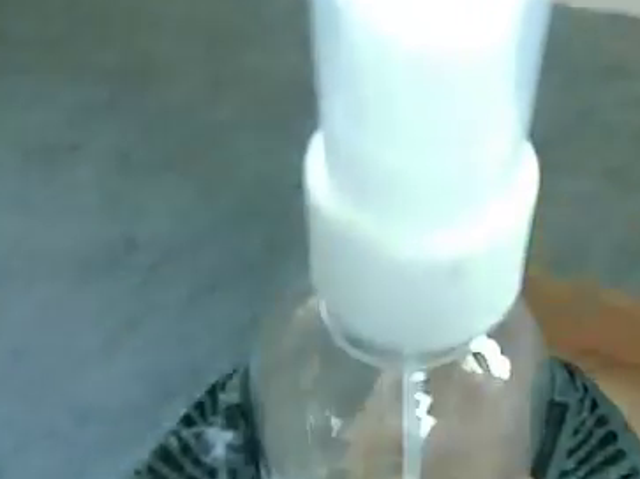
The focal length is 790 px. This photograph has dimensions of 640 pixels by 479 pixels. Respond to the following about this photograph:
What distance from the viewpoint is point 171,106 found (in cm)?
38.8

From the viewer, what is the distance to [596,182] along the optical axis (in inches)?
12.53

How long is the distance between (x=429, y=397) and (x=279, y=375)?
2.2cm

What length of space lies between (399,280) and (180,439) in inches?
1.44

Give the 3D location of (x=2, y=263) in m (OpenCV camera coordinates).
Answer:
(-0.132, 0.010, 0.354)

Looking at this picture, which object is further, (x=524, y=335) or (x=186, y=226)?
(x=186, y=226)

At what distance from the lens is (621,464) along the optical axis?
0.313ft

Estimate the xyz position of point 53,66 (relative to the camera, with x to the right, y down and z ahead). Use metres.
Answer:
(-0.132, -0.087, 0.418)

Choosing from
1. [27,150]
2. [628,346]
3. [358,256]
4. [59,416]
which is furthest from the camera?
[27,150]

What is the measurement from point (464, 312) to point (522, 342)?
18mm

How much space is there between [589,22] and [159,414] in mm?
260

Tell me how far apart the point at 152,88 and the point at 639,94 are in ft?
0.750

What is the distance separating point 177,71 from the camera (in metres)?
0.401

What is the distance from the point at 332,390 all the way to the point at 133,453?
0.208 meters

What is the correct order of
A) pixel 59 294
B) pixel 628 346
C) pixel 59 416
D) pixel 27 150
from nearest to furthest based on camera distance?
pixel 628 346 < pixel 59 416 < pixel 59 294 < pixel 27 150

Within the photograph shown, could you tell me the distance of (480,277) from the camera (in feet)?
0.299

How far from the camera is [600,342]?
0.265 meters

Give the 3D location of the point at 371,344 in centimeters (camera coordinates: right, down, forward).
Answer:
(0.6, 1.3, 10.0)

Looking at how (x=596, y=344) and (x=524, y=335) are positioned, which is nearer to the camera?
(x=524, y=335)

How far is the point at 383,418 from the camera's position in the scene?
104 millimetres

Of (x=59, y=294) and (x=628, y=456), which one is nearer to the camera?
(x=628, y=456)

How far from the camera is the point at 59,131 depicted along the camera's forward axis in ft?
1.288

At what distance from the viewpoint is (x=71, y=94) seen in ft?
1.327
